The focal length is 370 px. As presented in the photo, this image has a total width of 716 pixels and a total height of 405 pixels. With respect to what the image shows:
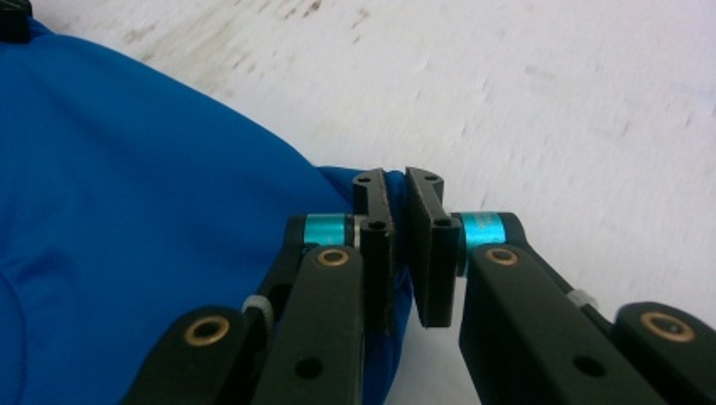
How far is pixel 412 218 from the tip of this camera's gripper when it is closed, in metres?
0.016

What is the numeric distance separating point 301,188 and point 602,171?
0.107m

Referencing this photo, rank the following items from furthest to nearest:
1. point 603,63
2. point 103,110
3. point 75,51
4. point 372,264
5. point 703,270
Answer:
point 75,51, point 103,110, point 603,63, point 703,270, point 372,264

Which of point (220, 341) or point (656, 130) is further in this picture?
point (656, 130)

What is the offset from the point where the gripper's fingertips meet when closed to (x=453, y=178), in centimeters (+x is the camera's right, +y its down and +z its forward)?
(2.7, -1.6, 2.5)

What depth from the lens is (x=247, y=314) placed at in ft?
0.198

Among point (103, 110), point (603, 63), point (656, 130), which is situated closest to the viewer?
point (656, 130)

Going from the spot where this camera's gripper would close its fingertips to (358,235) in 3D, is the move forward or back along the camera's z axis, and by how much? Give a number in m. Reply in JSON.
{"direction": "back", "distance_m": 0.025}

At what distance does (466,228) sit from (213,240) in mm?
93

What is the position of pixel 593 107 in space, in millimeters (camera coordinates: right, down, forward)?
(92, -37, 142)

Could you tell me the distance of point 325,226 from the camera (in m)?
0.089

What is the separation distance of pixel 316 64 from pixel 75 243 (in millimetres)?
131

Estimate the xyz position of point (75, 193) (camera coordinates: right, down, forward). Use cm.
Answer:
(-12.5, -0.4, 16.1)

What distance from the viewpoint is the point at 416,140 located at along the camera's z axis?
149 millimetres

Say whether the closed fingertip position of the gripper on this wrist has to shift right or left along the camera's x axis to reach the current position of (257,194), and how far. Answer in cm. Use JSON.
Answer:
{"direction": "left", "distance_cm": 4.8}

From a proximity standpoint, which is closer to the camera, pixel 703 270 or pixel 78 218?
pixel 703 270

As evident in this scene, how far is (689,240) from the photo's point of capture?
0.111m

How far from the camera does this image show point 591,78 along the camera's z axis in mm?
150

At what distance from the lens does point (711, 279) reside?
105mm

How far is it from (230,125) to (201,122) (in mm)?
15

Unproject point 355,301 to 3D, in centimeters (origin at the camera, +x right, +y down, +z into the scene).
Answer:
(0.0, 1.6, 6.0)

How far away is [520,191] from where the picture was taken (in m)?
0.130

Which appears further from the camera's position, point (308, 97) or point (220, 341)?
point (308, 97)

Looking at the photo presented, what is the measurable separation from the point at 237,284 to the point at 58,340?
0.192 ft

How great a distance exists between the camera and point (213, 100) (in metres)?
0.176

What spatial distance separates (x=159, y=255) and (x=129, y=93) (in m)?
0.102

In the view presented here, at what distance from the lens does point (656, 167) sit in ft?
0.410
